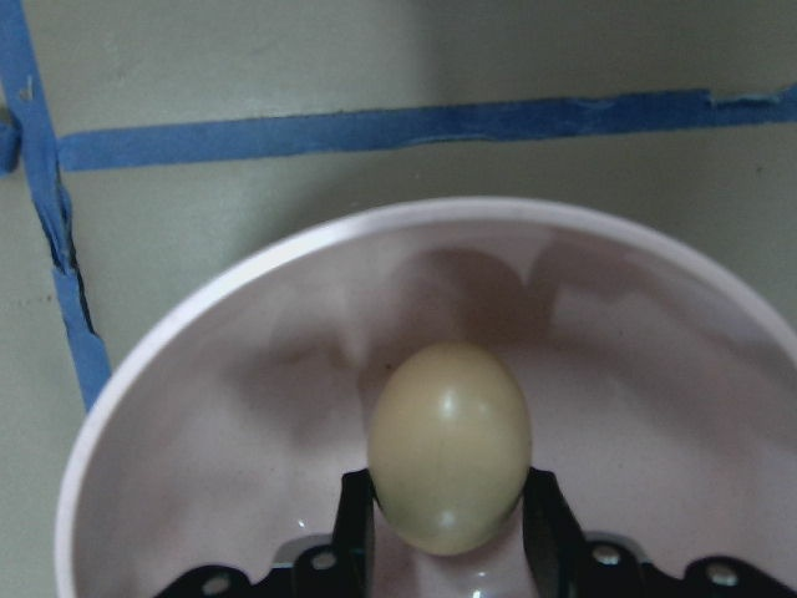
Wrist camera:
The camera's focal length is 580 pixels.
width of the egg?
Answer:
3.8 centimetres.
